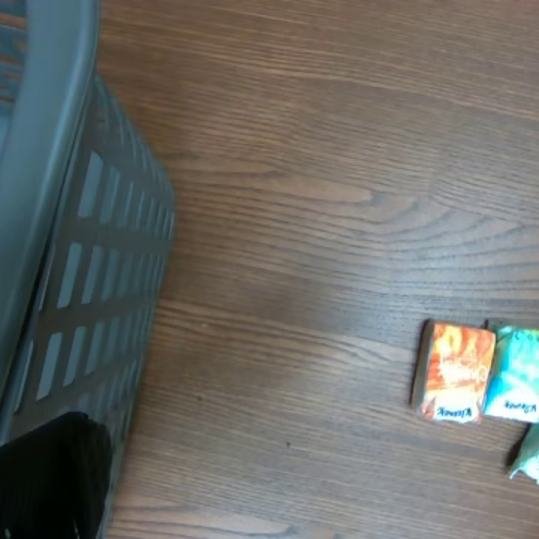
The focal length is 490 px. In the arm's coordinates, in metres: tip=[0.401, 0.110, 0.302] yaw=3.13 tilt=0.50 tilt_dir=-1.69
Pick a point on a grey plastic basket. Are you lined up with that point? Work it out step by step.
Grey plastic basket: pixel (14, 193)
Going straight down, the gripper lands at: (310, 327)
Gap right in the image ≈ -0.076 m
Gap up in the image ≈ 0.052 m
Image right, in the arm's axes = (cos(yaw), sin(yaw)) = (cos(3.13), sin(3.13)) = (-1.000, 0.012)
Image up, in the arm's axes = (-sin(yaw), cos(yaw)) = (-0.012, -1.000)
Move = gap right × image right + gap up × image up = -0.076 × (-1.000, 0.012) + 0.052 × (-0.012, -1.000) = (0.075, -0.053) m
Target = tip + move = (0.401, 0.110) + (0.075, -0.053) = (0.476, 0.057) m
Distance to move = √(0.075² + (-0.053)²) = 0.092 m
Lined up (within 0.02 m)? 0.092 ≥ 0.02, so no
